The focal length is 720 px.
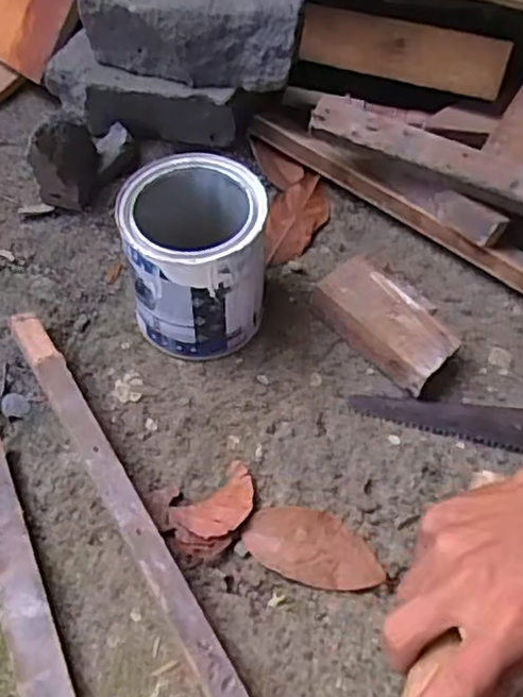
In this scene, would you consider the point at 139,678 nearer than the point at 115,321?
Yes

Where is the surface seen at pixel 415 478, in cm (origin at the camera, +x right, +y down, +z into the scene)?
(11.4, 9.7, 55.7)

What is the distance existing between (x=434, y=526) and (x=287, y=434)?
190 mm

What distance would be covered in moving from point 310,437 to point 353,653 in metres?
0.155

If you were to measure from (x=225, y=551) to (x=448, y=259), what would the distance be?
0.325 m

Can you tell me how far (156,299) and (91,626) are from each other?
0.231m

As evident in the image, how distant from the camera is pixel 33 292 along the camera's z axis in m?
0.620

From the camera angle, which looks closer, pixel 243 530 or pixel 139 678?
pixel 139 678

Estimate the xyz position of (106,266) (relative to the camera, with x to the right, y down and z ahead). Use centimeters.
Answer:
(-14.1, -7.5, 64.1)

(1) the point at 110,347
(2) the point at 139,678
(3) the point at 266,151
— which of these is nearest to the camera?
(2) the point at 139,678

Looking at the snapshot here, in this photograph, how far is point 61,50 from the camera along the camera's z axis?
67.3 cm

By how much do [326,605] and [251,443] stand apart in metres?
0.126

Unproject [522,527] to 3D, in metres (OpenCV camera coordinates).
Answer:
(0.128, 0.088, 0.373)

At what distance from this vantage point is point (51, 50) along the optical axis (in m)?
0.686

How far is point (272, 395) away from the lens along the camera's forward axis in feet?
1.906

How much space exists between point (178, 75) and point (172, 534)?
1.344 ft

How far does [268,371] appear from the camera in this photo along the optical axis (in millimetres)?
591

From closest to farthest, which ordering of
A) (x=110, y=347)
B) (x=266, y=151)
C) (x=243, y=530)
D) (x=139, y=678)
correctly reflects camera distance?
(x=139, y=678), (x=243, y=530), (x=110, y=347), (x=266, y=151)

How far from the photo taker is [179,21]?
0.600m

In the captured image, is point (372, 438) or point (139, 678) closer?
point (139, 678)

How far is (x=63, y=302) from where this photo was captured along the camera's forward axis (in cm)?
61.8

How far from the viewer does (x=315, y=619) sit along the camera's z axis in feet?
1.637

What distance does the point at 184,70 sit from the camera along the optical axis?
25.33 inches
